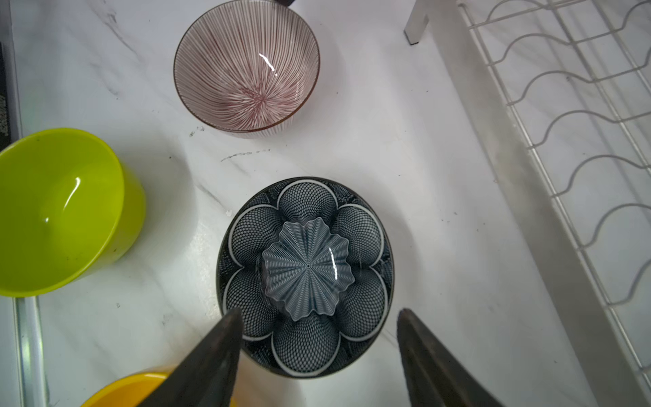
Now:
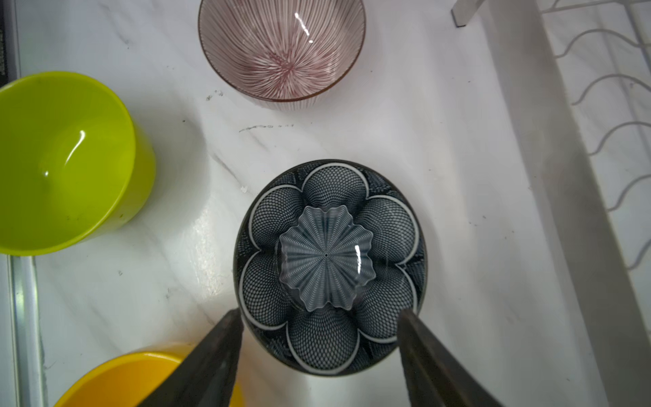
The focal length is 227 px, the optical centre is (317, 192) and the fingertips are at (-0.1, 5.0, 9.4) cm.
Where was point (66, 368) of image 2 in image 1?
[70, 402]
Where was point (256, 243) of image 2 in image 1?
[238, 261]
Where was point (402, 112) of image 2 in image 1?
[369, 126]
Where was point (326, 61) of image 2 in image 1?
[293, 89]
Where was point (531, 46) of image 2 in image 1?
[467, 57]
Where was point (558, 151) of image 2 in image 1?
[504, 147]
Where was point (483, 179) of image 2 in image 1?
[450, 179]
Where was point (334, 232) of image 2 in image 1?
[313, 244]
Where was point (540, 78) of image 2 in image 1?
[479, 85]
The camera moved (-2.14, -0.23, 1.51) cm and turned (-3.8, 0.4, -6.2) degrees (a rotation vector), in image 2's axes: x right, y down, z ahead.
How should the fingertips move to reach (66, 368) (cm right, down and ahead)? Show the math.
Same point in image 1: (70, 402)
Lens distortion: small, but non-square pixels can throw off triangulation
Depth ≈ 17.1 cm
Right of the camera ≈ -18.9 cm
Down from the camera ≈ 12.5 cm
From the fingertips = (right, down, depth) - fingertips = (-18.9, 12.5, 17.1) - (-0.1, 5.0, 9.4) = (-18.8, 7.5, 7.7) cm
Between the fingers? no
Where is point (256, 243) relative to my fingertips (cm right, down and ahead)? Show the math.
Same point in image 1: (238, 261)
Lens distortion: small
With the camera's turn undone = (238, 261) rotated by (3.8, -0.4, 6.2) degrees = (231, 236)
Shift in x = 231 - 256 = -25 px
Pixels from centre = 231 - 317 = -86 px
Depth = (focal length · move right - pixels from centre · move ahead) / shift = (227 · (-2.14) - (-86) · 1.51) / (-25) = (-485.78 - (-129.86)) / (-25) = -355.92 / (-25) = 14.2 cm
Right of the camera ≈ -3.8 cm
Down from the camera ≈ 3.0 cm
From the fingertips = (right, down, depth) - fingertips = (-3.8, 3.0, 14.2) - (-0.1, 5.0, 9.4) = (-3.7, -2.0, 4.8) cm
Between the fingers? no
